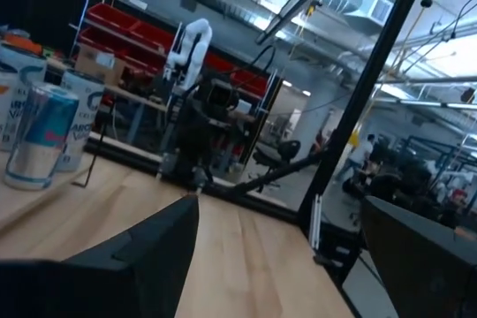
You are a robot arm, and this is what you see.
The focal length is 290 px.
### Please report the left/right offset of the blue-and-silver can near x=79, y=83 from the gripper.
Left: 27.5cm

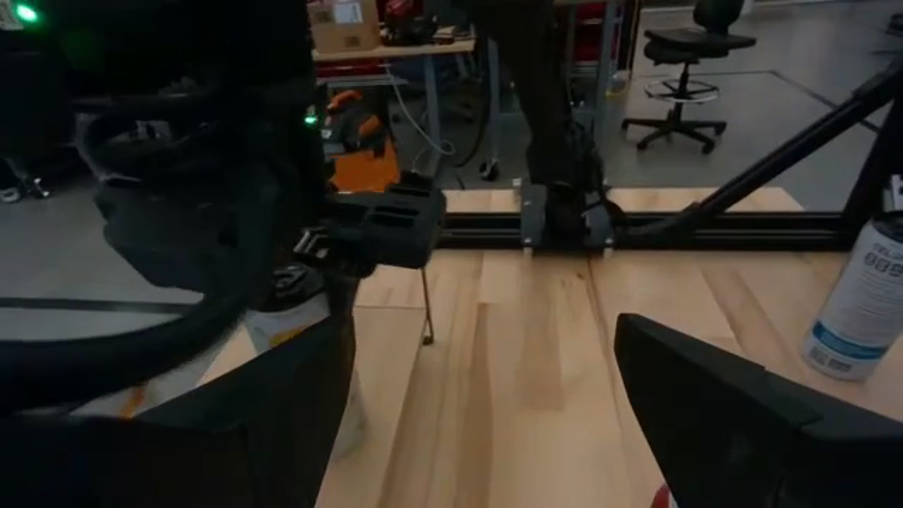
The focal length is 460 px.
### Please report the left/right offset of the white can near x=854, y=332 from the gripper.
Right: 33.6cm

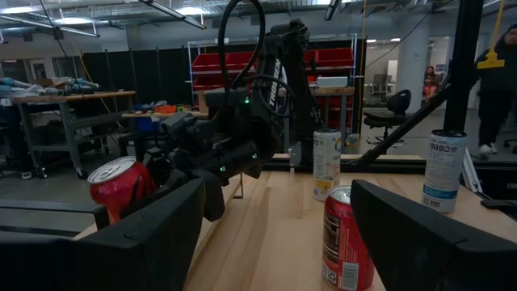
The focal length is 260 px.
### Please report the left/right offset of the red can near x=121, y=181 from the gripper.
Left: 16.2cm

